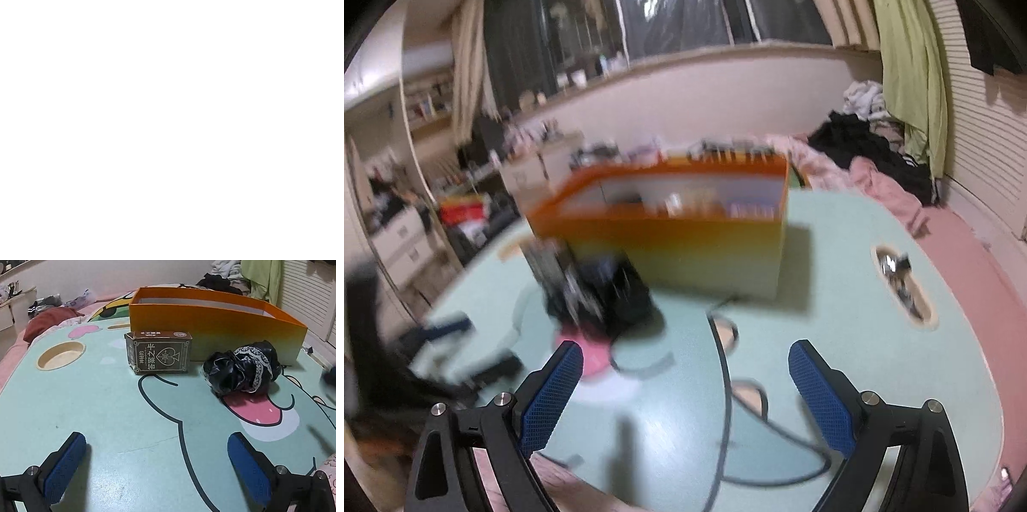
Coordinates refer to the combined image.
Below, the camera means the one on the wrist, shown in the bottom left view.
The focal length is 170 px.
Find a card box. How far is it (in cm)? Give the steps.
Position in the image: (160, 353)
Edges: (158, 331), (159, 373)
Size in the image = √((159 - 158)² + (373 - 331)²) = 42 px
Physical size ≈ 4.3 cm
Distance from the camera = focal length · physical size / size in the image = 170 · 4.3 / 42 = 17.4 cm
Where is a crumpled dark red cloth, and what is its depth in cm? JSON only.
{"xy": [52, 322], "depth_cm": 72.7}
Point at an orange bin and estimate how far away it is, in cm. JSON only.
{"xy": [217, 330], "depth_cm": 16.8}
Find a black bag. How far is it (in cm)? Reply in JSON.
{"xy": [242, 369], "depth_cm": 13.6}
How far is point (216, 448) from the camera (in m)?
0.116
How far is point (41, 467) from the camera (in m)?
0.065
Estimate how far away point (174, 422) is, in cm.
13.5
